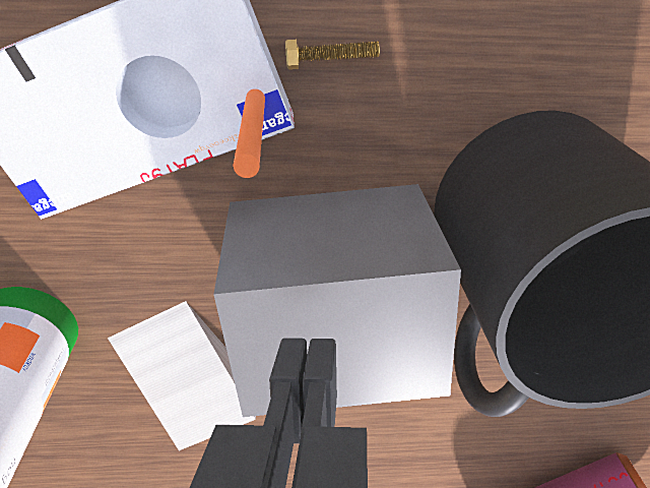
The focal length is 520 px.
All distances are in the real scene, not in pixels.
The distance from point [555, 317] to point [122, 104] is 20 cm.
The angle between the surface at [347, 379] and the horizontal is 0°.
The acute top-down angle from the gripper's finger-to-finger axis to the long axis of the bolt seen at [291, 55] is 0°.
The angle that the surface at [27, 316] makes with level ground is 90°.
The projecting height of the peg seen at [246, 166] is 6 cm.
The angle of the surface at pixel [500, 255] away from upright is 0°.
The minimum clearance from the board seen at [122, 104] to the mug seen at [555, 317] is 7 cm.
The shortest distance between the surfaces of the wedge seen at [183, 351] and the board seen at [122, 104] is 7 cm.
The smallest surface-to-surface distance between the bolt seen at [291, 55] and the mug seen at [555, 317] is 6 cm.
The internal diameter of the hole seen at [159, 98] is 3 cm.
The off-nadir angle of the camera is 33°.
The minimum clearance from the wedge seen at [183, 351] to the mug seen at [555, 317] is 11 cm.
